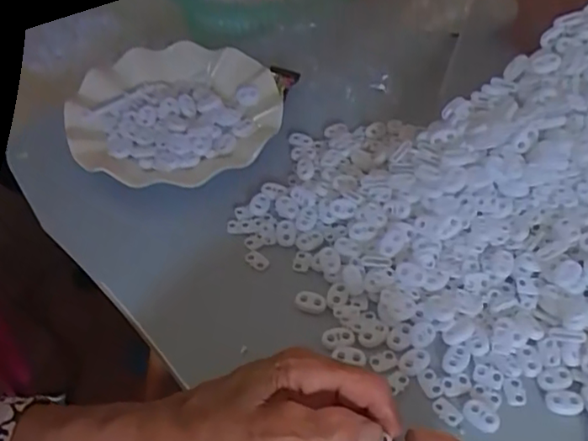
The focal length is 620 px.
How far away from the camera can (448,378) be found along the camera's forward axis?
397 mm

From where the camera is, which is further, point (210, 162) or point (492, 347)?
point (210, 162)

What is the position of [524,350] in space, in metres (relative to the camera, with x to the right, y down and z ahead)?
(0.150, 0.085, 0.404)

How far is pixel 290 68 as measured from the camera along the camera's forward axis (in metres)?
0.620

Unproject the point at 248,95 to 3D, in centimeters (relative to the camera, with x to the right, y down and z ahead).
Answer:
(-4.2, -11.5, 57.1)

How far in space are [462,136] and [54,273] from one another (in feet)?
3.000

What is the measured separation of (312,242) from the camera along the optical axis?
47.3cm

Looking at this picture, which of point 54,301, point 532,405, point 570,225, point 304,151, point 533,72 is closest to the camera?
point 532,405

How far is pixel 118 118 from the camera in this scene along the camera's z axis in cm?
55.2

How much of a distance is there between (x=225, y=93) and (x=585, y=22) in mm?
313

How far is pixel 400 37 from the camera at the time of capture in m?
0.704

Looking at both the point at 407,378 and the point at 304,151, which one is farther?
the point at 304,151

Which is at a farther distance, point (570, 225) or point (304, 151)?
point (304, 151)

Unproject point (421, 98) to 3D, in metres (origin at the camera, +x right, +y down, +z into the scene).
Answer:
(0.161, -0.154, 0.785)

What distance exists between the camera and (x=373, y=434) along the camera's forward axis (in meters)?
0.317

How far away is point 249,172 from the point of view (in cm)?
51.3

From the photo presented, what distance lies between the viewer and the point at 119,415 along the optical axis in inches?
13.81

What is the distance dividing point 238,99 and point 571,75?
28.1cm

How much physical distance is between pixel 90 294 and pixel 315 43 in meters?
0.756

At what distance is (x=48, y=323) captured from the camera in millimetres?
1167

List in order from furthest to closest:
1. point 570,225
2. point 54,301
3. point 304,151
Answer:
point 54,301, point 304,151, point 570,225

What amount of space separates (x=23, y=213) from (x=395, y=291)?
0.925 meters

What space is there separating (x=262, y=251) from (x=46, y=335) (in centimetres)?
84.7
